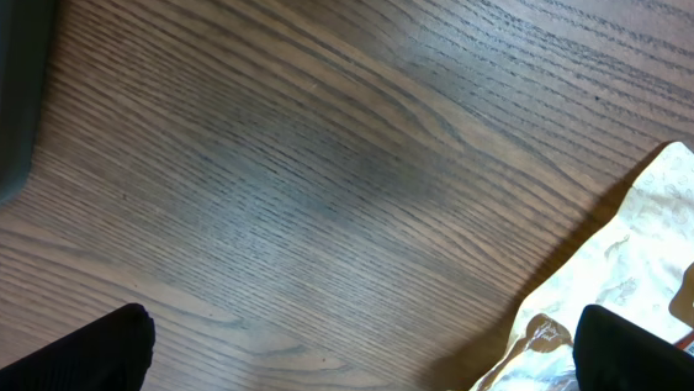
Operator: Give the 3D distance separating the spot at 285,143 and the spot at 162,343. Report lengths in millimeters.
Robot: Roughly 156 millimeters in a straight line.
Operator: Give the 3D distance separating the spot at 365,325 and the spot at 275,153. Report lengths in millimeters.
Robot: Roughly 112 millimeters in a straight line.
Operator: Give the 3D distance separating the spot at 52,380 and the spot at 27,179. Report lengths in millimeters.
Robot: Roughly 188 millimeters in a straight line.
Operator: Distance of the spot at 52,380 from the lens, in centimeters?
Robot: 6.5 centimeters, roughly.
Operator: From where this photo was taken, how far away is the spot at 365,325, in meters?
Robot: Depth: 0.233 meters.
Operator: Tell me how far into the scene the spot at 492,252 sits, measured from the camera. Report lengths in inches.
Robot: About 8.1 inches from the camera.
